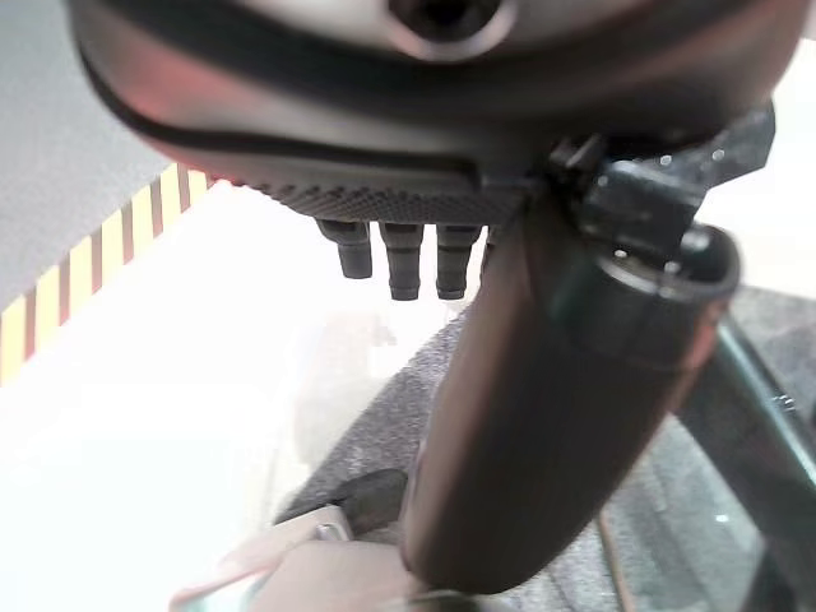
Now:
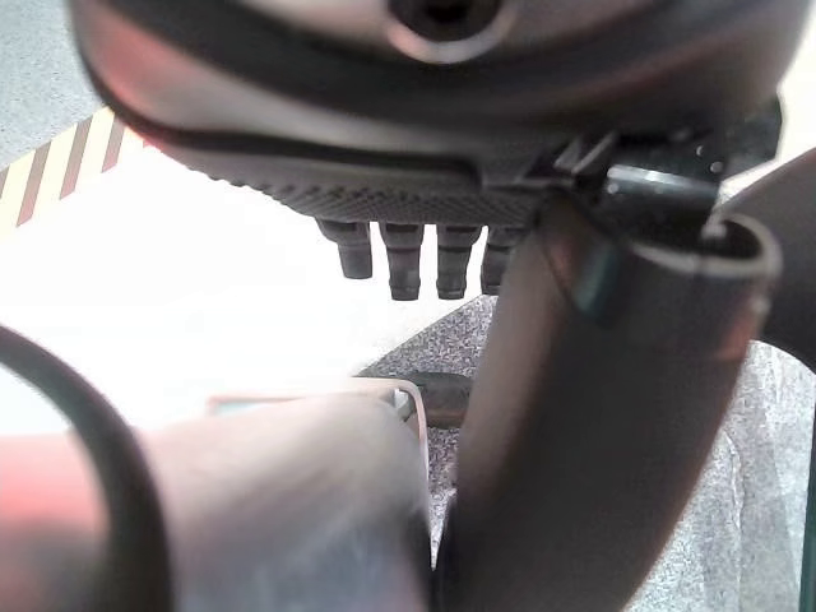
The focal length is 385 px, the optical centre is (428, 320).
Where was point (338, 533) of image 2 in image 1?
out of view
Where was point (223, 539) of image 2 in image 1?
out of view
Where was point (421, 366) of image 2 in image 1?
[346, 477]
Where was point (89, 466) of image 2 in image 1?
out of view
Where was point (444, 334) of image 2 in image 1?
[358, 438]
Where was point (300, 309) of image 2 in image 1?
[213, 466]
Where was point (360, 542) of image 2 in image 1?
out of view
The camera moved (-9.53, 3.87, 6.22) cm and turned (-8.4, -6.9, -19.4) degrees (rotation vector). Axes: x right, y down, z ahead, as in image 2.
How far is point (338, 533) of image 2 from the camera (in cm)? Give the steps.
Match in image 1: out of view, so can't triangulate
Depth ≈ 10.0 cm
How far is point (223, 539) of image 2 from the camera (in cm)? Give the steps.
Match in image 1: out of view, so can't triangulate
Depth ≈ 9.1 cm
